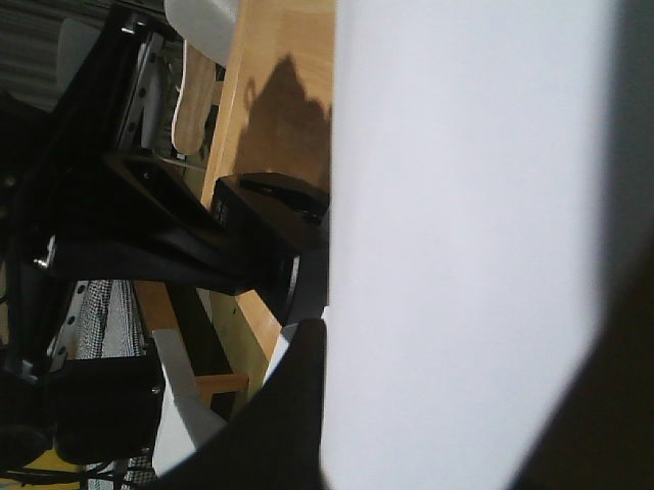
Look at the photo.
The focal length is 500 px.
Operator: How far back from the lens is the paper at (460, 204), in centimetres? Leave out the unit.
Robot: 8.3
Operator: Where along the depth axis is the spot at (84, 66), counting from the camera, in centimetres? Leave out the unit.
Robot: 19.9
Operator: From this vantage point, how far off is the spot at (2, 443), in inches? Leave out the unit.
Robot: 16.0
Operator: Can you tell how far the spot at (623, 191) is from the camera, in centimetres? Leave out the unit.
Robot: 7.2
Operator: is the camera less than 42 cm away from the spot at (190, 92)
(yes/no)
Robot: no
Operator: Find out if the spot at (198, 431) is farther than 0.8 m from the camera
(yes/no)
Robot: no
